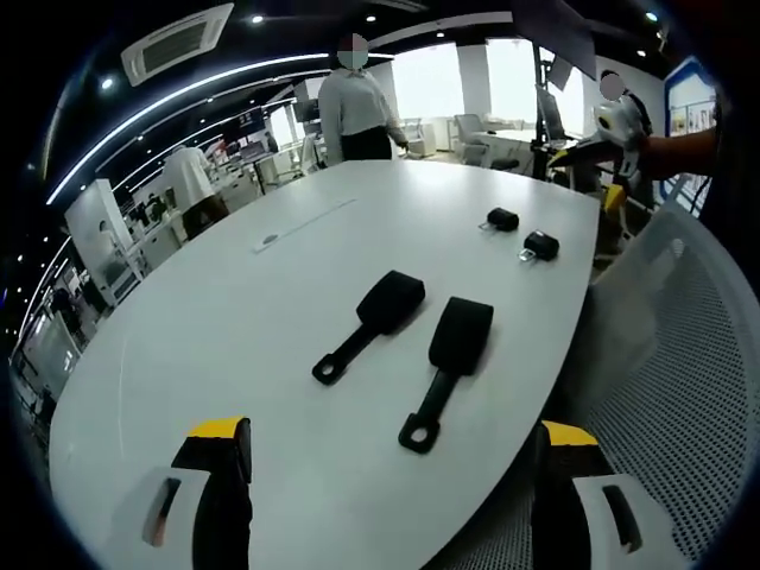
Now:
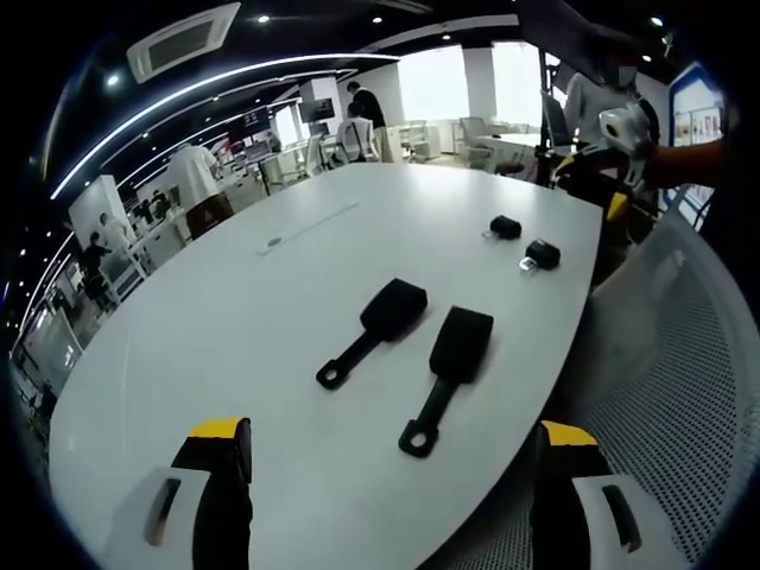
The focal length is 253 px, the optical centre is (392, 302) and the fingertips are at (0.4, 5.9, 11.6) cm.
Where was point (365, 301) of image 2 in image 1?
[361, 294]
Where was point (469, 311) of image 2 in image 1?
[468, 302]
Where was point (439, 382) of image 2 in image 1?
[440, 375]
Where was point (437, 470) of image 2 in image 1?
[438, 467]
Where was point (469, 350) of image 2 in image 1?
[469, 341]
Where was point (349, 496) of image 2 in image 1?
[348, 495]
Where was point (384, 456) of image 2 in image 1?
[383, 452]
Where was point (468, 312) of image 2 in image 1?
[467, 303]
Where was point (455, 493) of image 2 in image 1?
[458, 490]
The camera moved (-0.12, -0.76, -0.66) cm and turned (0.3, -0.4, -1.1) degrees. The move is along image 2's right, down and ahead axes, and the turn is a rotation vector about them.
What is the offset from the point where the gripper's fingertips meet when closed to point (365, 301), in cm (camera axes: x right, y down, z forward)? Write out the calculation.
Match in image 1: (361, 294)
Lens distortion: small
Without the rotation = (361, 294) rotated by (-0.3, 0.4, 1.1) degrees = (363, 295)
Shift in y = 295 − 301 = -6 px, too small to triangulate
Depth ≈ 34.5 cm
Right of the camera ≈ -3.7 cm
Down from the camera ≈ -0.3 cm
From the fingertips = (right, down, depth) − fingertips = (-3.7, -0.3, 34.5) − (0.4, 5.9, 11.6) = (-4.1, -6.2, 22.9) cm
Between the fingers? no
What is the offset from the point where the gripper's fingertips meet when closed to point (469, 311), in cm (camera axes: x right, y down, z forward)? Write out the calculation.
Match in image 1: (468, 302)
Lens distortion: small
Without the rotation = (468, 302) rotated by (-0.3, 0.4, 1.1) degrees = (470, 305)
Shift in y = 305 − 311 = -6 px, too small to triangulate
Depth ≈ 26.3 cm
Right of the camera ≈ 8.3 cm
Down from the camera ≈ 0.9 cm
From the fingertips = (right, down, depth) − fingertips = (8.3, 0.9, 26.3) − (0.4, 5.9, 11.6) = (7.9, -5.0, 14.7) cm
Between the fingers? no
